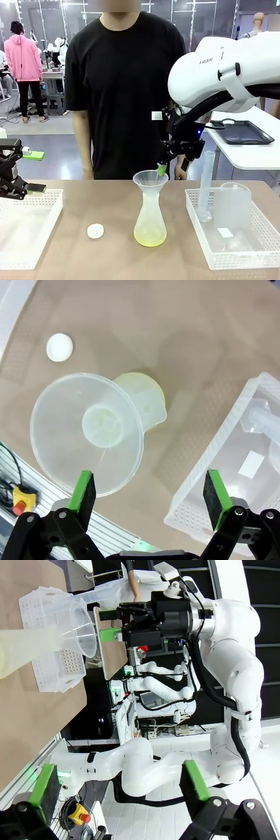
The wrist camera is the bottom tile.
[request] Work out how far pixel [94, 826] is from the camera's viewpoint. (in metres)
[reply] 1.019 m.
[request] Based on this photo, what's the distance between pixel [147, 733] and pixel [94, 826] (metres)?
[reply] 3.576 m.
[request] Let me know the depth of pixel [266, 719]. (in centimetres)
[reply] 456.8 cm.
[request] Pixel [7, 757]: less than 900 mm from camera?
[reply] Yes.
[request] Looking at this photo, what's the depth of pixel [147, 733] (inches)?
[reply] 180.1 in.
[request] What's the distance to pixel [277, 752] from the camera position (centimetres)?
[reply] 354.1 cm.
